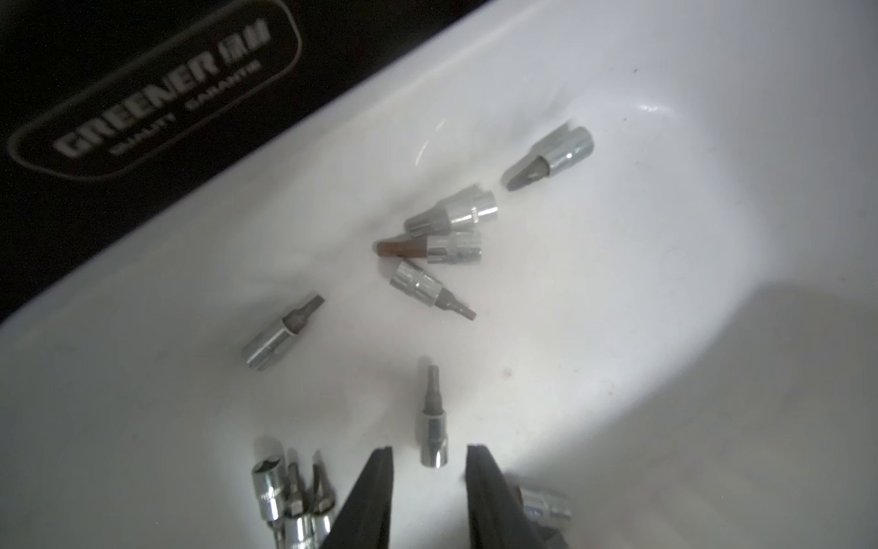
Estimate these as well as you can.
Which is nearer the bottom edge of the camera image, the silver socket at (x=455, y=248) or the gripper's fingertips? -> The gripper's fingertips are closer to the bottom edge than the silver socket at (x=455, y=248).
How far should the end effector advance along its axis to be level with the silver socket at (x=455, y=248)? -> It's 2.0 in.
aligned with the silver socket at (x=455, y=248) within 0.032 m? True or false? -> False
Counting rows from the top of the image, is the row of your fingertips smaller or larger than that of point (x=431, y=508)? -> The row number is smaller for the fingertips.
